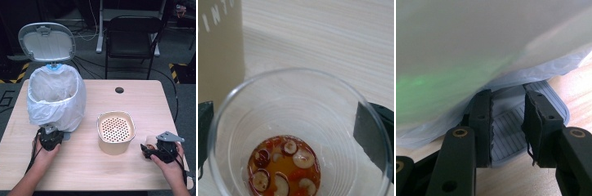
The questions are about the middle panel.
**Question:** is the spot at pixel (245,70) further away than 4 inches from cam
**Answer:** yes

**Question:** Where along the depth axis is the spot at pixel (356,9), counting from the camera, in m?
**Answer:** 0.314 meters

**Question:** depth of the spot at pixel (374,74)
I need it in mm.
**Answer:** 231 millimeters

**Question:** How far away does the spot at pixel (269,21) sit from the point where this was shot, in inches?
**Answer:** 10.6 inches

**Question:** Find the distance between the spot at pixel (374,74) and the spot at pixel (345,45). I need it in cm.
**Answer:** 5.6 centimeters

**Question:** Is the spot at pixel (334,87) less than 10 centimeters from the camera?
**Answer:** no

